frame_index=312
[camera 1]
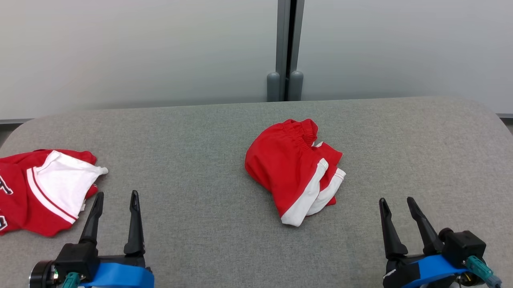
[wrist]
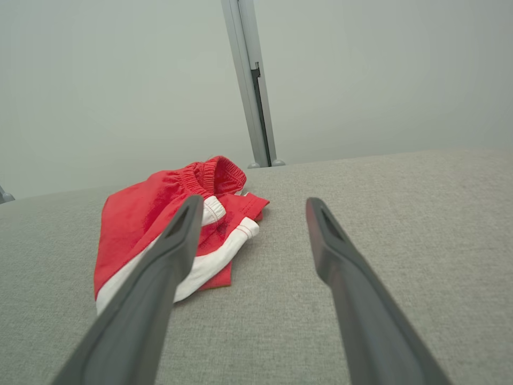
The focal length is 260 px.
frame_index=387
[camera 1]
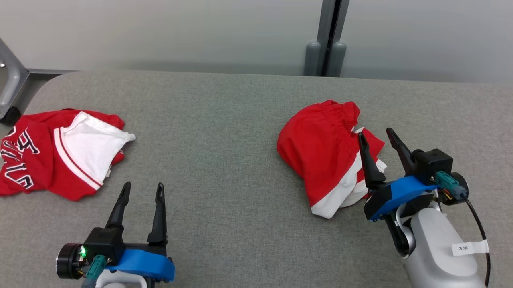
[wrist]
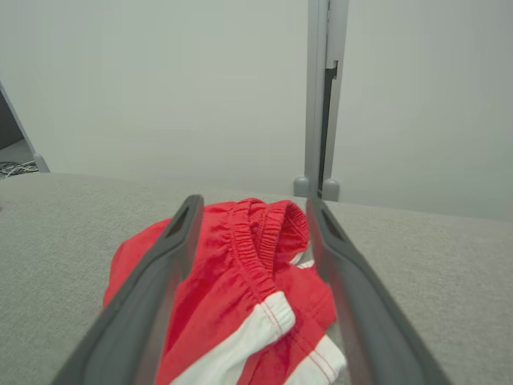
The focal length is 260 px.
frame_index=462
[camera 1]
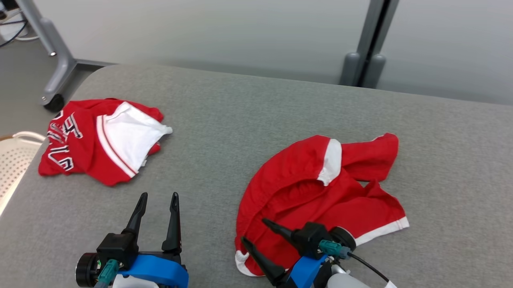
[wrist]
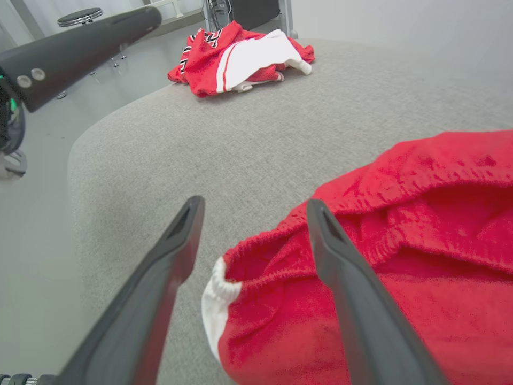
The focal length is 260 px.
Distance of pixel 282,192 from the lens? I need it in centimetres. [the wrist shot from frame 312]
34.7 centimetres or so.

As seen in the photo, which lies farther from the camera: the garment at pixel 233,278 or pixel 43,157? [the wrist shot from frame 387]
It's pixel 43,157.

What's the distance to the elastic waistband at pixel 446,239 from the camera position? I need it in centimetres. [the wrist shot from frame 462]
That's 12.0 centimetres.

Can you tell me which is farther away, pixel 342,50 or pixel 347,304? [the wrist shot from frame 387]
Pixel 342,50 is further.

